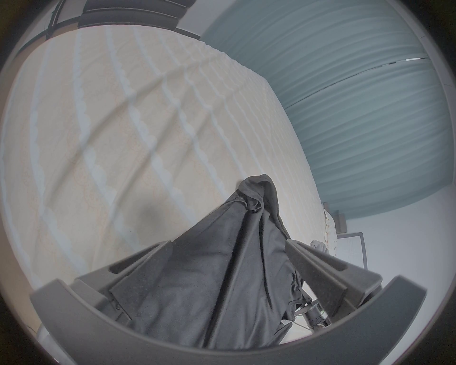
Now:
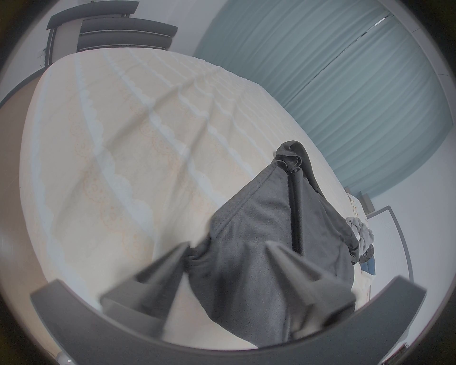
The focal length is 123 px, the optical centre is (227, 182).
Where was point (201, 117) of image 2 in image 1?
[146, 144]
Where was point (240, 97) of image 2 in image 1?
[225, 100]
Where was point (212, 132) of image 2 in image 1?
[156, 167]
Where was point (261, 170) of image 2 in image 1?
[208, 213]
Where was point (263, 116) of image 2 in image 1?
[247, 126]
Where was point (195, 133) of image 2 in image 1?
[131, 172]
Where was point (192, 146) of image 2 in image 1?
[124, 193]
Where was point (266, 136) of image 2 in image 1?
[237, 159]
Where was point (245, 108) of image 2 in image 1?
[224, 118]
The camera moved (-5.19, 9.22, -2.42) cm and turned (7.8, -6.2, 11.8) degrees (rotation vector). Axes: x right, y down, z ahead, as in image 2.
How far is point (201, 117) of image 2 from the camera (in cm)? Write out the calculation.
Same point in image 1: (146, 144)
Lens distortion: too large to triangulate
Depth ≈ 17.5 cm
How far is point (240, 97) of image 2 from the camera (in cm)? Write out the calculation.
Same point in image 1: (225, 100)
Lens distortion: too large to triangulate
Depth ≈ 33.9 cm
